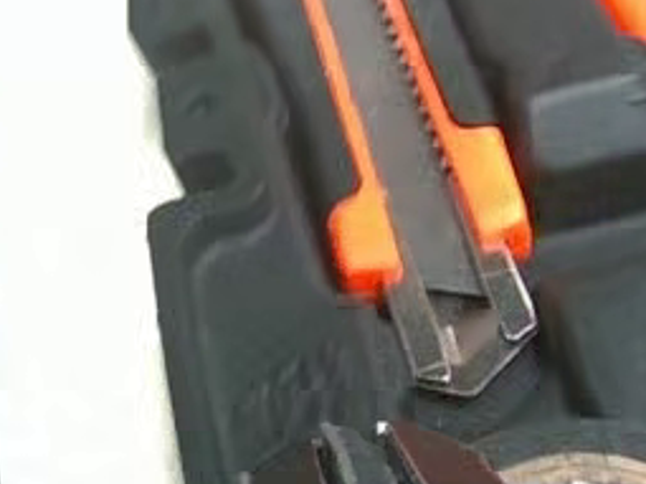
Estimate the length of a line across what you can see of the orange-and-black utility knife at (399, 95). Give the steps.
Physical size: about 2.9 cm
Edges: (297, 129), (475, 70)
Apparent size = sqrt((475 - 297)^2 + (129 - 70)^2) = 188 px
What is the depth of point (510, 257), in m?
0.14
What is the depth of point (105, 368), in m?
0.16
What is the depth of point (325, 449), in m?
0.08
